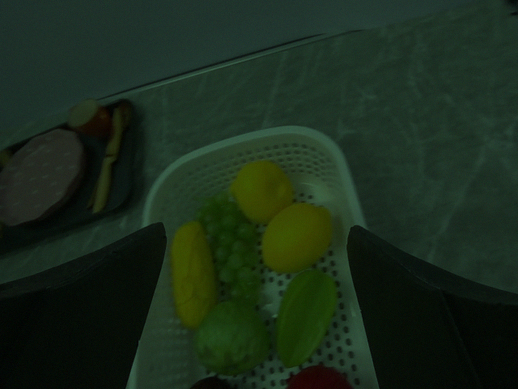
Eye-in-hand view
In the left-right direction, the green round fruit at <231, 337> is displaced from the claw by 0.026 metres left.
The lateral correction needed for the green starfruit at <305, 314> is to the right.
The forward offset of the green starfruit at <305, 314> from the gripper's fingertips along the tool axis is 0.025 metres.
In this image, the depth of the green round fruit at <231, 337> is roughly 0.294 metres.
